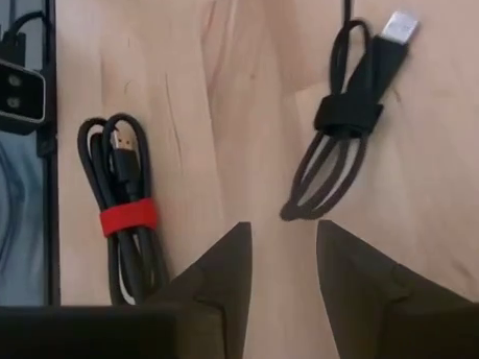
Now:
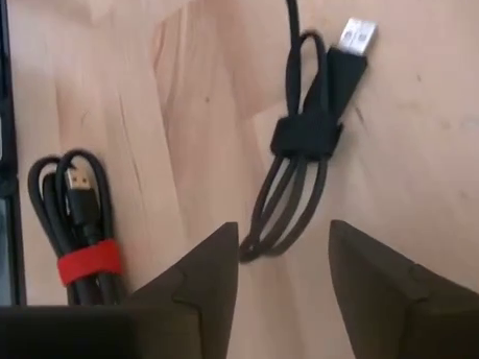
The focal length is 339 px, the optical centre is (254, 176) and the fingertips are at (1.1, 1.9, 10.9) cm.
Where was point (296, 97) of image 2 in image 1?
[341, 78]
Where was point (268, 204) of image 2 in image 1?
[308, 173]
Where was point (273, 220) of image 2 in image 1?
[312, 188]
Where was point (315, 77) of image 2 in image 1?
[360, 61]
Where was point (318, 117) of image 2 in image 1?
[362, 96]
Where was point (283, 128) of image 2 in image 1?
[328, 104]
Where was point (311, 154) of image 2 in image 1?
[353, 129]
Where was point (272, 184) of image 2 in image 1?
[313, 156]
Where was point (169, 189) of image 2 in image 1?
[208, 155]
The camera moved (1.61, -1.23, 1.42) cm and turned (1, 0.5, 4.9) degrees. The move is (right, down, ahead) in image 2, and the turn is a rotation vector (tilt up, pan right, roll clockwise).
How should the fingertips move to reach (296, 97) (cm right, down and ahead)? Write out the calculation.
Match in image 1: (341, 78)
Lens distortion: small
With the camera's turn undone = (341, 78) rotated by (-1, -0.5, -4.9) degrees = (329, 78)
Disparity in x = 329 - 296 = 33 px
Pixels from centre = 329 - 254 = 75 px
Depth = (focal length · move right - pixels from centre · move ahead) / disparity = (339 · 1.61 - 75 · 1.42) / 33 = (545.79 - 106.5) / 33 = 439.29 / 33 = 13.3 cm
Right of the camera = (x - centre x) · depth / focal length = (296 - 254) · 13.3 / 339 = 1.6 cm
Down from the camera = (y - centre y) · depth / focal length = (97 - 176) · 13.3 / 339 = -3.1 cm
Offset = (right, down, depth) - fingertips = (1.6, -3.1, 13.3) - (1.1, 1.9, 10.9) = (0.5, -5.0, 2.4) cm
Between the fingers? no
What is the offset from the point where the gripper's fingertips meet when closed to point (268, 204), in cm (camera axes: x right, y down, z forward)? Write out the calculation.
Match in image 1: (308, 173)
Lens distortion: small
With the camera's turn undone = (308, 173) rotated by (-1, -0.5, -4.9) degrees = (305, 174)
Disparity in x = 305 - 268 = 37 px
Pixels from centre = 305 - 254 = 51 px
Depth = (focal length · move right - pixels from centre · move ahead) / disparity = (339 · 1.61 - 51 · 1.42) / 37 = (545.79 - 72.42) / 37 = 473.37 / 37 = 12.8 cm
Right of the camera = (x - centre x) · depth / focal length = (268 - 254) · 12.8 / 339 = 0.5 cm
Down from the camera = (y - centre y) · depth / focal length = (204 - 176) · 12.8 / 339 = 1.1 cm
Offset = (right, down, depth) - fingertips = (0.5, 1.1, 12.8) - (1.1, 1.9, 10.9) = (-0.6, -0.8, 1.9) cm
Between the fingers? no
